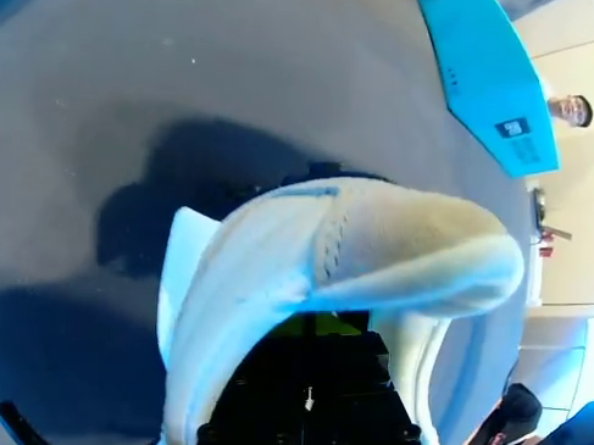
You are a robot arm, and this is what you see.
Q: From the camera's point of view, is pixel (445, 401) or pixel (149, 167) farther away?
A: pixel (445, 401)
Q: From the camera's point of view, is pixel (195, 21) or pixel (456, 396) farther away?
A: pixel (456, 396)
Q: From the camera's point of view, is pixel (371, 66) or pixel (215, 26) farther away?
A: pixel (371, 66)
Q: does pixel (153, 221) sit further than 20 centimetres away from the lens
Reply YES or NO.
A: NO
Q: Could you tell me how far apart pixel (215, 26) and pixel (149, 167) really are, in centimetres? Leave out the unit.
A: 10.2
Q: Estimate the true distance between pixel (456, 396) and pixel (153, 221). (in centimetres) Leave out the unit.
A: 44.1
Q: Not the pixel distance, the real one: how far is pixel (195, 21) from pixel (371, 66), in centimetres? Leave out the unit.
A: 15.6
